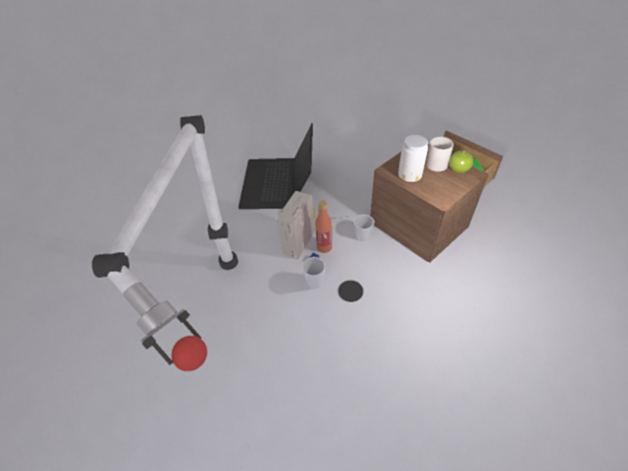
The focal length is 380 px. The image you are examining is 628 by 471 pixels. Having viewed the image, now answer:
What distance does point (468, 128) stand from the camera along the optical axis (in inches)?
76.35

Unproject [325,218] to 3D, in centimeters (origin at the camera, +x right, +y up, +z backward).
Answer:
(3.9, 5.9, -132.6)

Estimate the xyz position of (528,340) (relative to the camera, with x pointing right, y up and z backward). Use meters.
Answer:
(0.661, -0.322, -1.181)

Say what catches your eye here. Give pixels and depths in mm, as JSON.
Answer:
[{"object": "mug", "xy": [439, 156], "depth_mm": 1279}, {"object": "coaster", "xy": [350, 290], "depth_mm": 1325}, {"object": "cup", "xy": [314, 269], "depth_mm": 1351}, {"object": "laptop", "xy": [277, 178], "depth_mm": 1731}]

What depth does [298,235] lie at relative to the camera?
1362 mm

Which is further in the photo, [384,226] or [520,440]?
[384,226]

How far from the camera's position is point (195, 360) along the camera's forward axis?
2.685 feet

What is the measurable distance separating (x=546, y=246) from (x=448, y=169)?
48.4 centimetres

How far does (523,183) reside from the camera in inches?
64.84

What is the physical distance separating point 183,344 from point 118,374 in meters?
0.508

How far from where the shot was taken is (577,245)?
1413 millimetres

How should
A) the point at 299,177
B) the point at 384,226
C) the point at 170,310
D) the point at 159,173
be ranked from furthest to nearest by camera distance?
the point at 299,177, the point at 384,226, the point at 159,173, the point at 170,310

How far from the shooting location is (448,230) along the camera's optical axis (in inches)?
52.49

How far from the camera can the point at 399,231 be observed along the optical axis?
141.8 centimetres

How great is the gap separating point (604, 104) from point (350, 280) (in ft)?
5.818

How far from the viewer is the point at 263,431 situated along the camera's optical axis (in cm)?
104.4

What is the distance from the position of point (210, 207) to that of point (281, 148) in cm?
76.8
